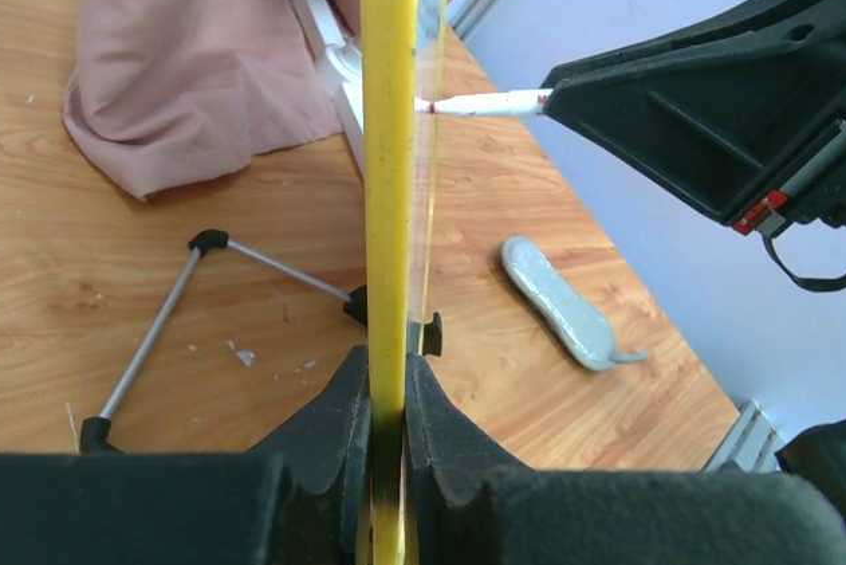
From where the picture was taken, the marker is about 8.5in away.
The side offset from the fingertips to the marker works out to 1.9in right.
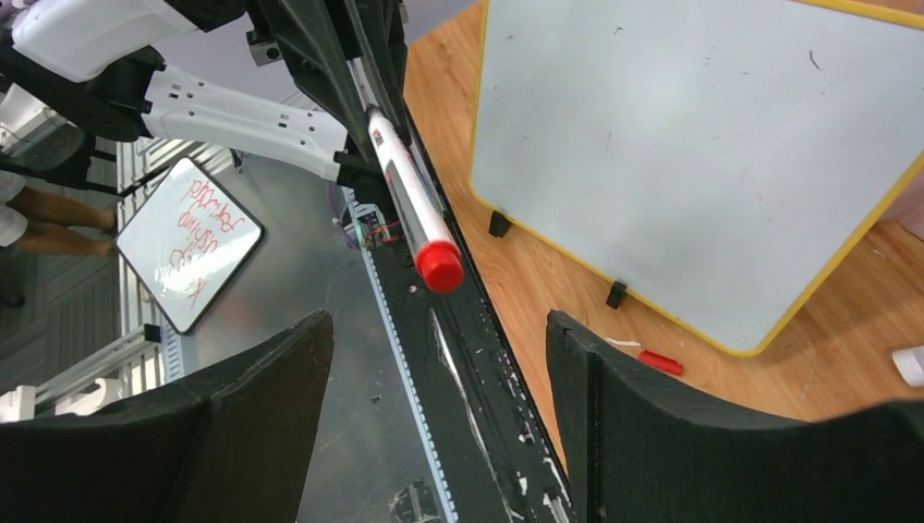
From where the picture was taken, the whiteboard at x=701, y=128 is about 13.8in away.
The side offset from the fingertips to the whiteboard at x=701, y=128 works out to 7.4in right.
